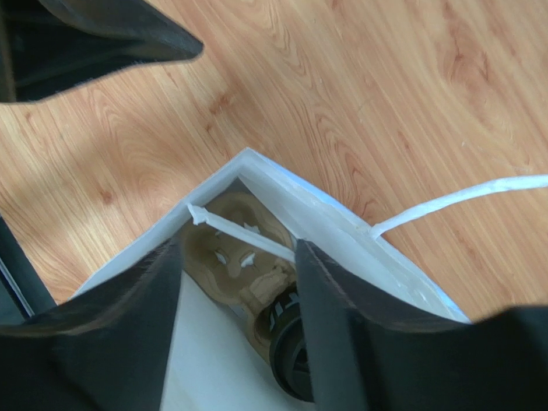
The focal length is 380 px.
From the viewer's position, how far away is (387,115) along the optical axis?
44.9 cm

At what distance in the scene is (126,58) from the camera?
143mm

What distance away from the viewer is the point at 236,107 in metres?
0.431

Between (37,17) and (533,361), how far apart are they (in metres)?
0.136

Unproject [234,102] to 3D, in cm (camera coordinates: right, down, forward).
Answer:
(-4.6, -11.8, 43.1)

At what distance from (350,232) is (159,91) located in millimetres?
312

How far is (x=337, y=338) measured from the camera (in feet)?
0.268

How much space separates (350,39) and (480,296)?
0.338 metres

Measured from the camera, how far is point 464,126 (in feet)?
1.505

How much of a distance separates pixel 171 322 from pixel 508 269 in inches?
18.31

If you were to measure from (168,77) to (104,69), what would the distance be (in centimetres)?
30.0

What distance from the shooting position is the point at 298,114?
43.9 cm

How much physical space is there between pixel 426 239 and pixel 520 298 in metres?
0.133

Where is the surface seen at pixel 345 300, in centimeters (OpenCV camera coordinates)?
(1.6, 2.1, 8.5)

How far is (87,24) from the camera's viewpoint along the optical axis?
0.328 ft

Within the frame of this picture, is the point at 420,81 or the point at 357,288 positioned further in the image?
the point at 420,81

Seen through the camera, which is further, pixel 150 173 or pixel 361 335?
pixel 150 173

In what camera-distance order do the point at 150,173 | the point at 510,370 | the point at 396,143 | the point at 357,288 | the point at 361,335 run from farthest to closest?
the point at 396,143 → the point at 150,173 → the point at 357,288 → the point at 361,335 → the point at 510,370

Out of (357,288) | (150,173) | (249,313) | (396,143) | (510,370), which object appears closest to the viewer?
(510,370)

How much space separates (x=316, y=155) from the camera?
0.441 m

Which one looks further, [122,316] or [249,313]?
[249,313]

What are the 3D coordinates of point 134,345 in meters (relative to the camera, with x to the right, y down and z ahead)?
(-0.031, 0.031, 0.080)

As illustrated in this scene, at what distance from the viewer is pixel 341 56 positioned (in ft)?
1.453
